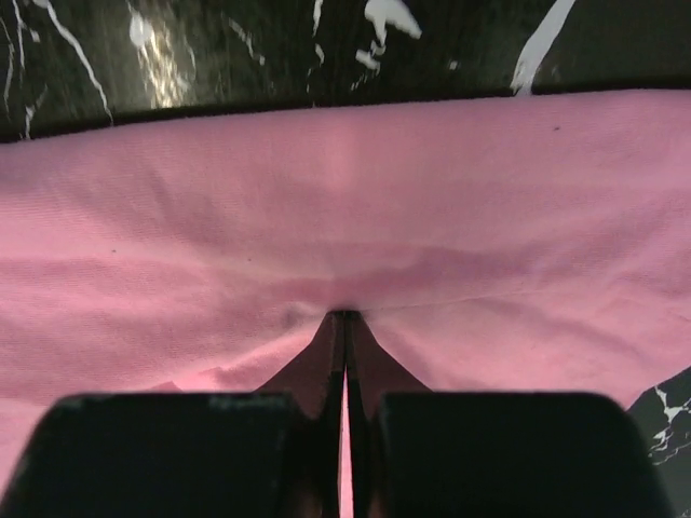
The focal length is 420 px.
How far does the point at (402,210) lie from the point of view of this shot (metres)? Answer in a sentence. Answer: The point at (402,210) is at a depth of 0.124 m.
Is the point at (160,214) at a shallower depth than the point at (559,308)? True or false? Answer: true
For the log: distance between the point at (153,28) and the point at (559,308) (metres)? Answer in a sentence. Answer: From the point at (153,28) to the point at (559,308) it is 0.146 m.
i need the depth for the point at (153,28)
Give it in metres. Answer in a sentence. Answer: From the viewpoint of this photo, the point at (153,28) is 0.096 m away.
